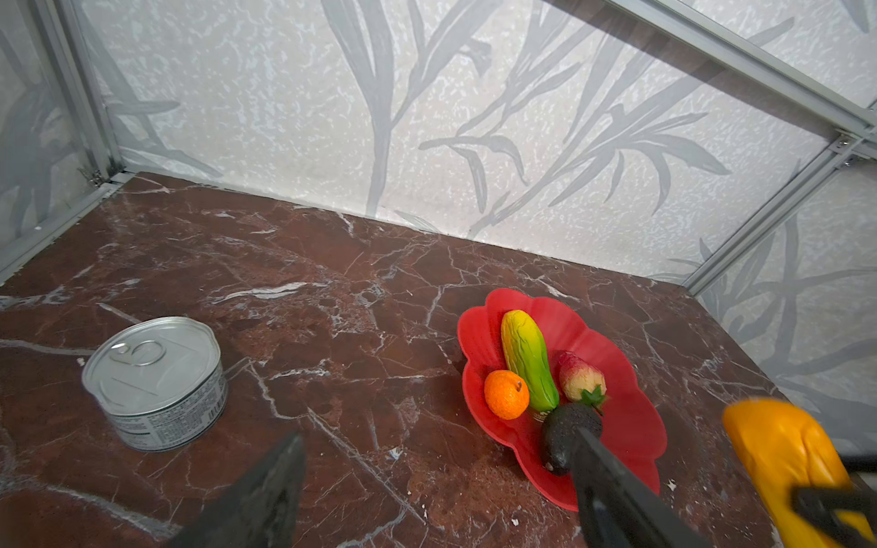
Operator: Is the claim 'the pink fruit at (583, 383) is not on the left side of the photo' correct?
A. yes
B. no
Robot: A. yes
Operator: Which side edge of the image, right or left, would the bowl at (635, 432) reach if pushed sideways along the longest route out?
A. right
B. left
Robot: B. left
